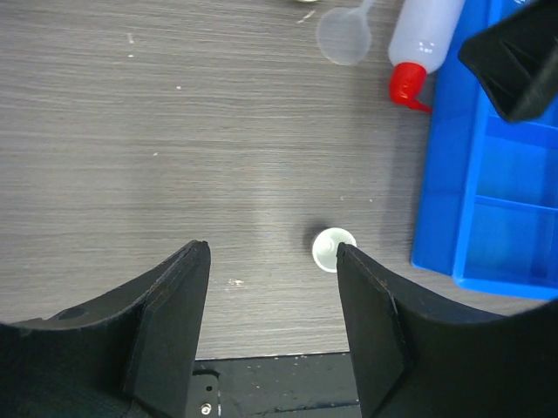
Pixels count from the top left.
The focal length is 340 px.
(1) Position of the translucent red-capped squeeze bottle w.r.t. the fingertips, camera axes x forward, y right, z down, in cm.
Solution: (19.2, 15.0, -20.2)
